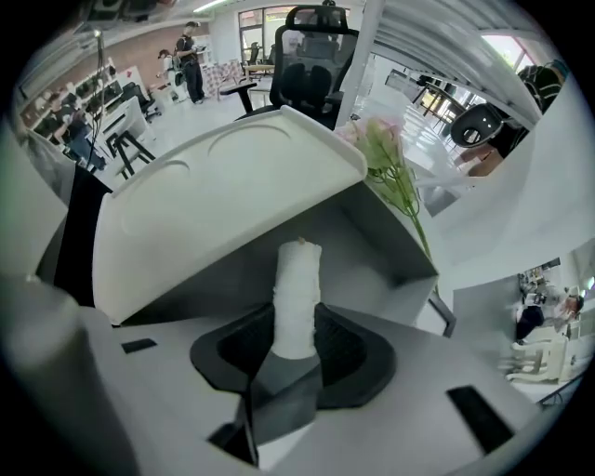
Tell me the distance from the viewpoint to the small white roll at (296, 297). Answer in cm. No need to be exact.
10 centimeters, roughly.

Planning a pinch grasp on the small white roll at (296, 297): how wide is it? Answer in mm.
About 35 millimeters, judging by the image.

